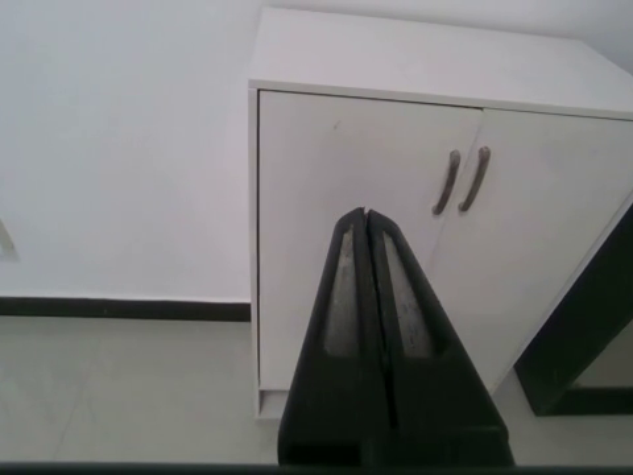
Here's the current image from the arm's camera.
Of the spot at (166, 77) and the spot at (588, 156), which one is farther from the camera?
(a) the spot at (588, 156)
(b) the spot at (166, 77)
Answer: b
Which one is less deep in the scene, the spot at (238, 418) or the spot at (511, 297)?
(a) the spot at (238, 418)
(b) the spot at (511, 297)
Answer: b
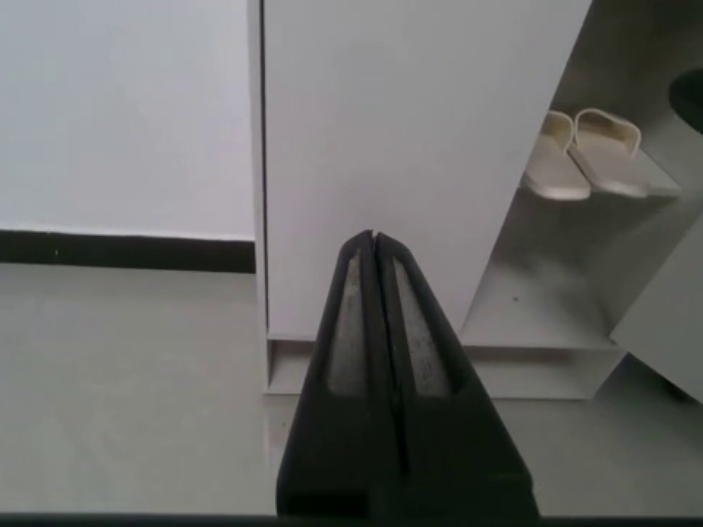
Of the spot at (246, 78) and the spot at (308, 97), which one is farther from the camera?
(a) the spot at (308, 97)
(b) the spot at (246, 78)
Answer: b
Which one is less deep in the scene, the spot at (475, 327) or the spot at (696, 208)?
(a) the spot at (696, 208)
(b) the spot at (475, 327)
Answer: a
